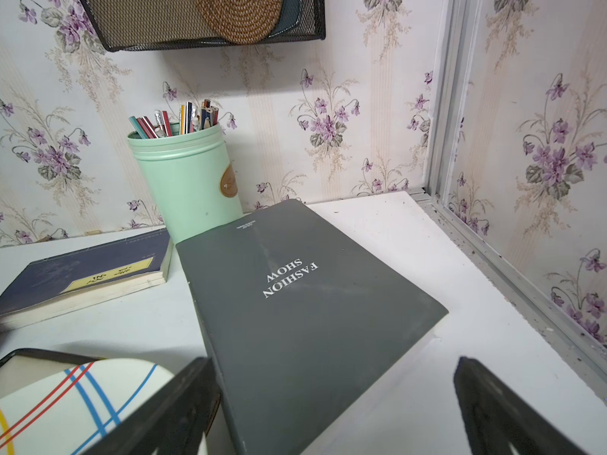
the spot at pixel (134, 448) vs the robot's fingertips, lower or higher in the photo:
lower
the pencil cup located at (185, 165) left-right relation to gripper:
left
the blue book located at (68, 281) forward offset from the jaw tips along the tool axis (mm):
194
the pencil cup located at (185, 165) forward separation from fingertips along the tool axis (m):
0.24
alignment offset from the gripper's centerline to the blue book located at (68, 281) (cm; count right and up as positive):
(-33, -11)
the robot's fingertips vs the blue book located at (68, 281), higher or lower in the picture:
lower
